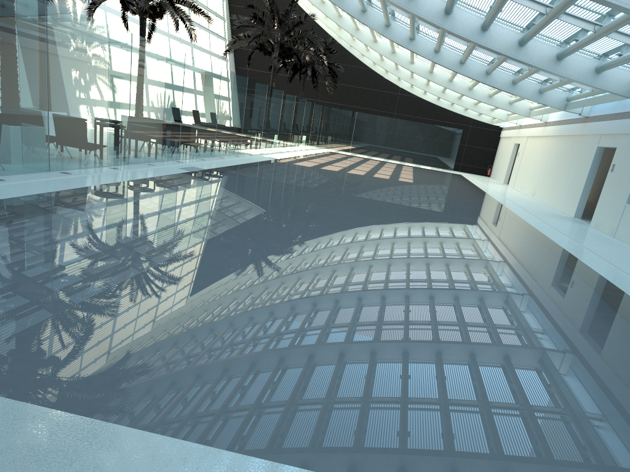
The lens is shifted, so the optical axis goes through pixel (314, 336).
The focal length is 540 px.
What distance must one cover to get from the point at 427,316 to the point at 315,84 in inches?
1411

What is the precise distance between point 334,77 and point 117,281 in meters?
33.3

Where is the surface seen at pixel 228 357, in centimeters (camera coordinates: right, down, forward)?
(-60, 15, 371)

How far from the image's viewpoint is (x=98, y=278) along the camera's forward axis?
4783 mm

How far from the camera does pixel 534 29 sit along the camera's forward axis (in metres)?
11.2

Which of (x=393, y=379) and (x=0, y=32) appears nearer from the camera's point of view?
(x=393, y=379)

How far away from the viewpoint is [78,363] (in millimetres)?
3285

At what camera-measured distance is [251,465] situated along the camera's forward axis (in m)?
2.61

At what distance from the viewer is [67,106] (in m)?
9.61

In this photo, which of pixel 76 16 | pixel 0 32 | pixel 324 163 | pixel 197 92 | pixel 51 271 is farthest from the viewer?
pixel 324 163

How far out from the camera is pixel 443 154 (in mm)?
35706

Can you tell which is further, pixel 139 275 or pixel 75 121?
pixel 75 121

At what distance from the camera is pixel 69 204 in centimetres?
747

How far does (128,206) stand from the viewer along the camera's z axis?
7967 mm

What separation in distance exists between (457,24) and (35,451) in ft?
45.9

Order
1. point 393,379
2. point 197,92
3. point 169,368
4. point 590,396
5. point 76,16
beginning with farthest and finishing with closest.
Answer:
point 197,92 > point 76,16 > point 590,396 > point 393,379 > point 169,368

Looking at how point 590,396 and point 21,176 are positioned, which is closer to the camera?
point 590,396

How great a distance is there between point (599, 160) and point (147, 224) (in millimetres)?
15579

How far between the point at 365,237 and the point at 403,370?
5099 millimetres

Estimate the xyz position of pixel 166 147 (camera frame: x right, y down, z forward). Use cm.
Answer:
(-383, -485, 1383)

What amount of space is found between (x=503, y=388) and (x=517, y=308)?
97.0 inches

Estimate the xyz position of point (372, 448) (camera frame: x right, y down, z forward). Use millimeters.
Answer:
(314, 615, 2928)

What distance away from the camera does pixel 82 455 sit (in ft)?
8.05
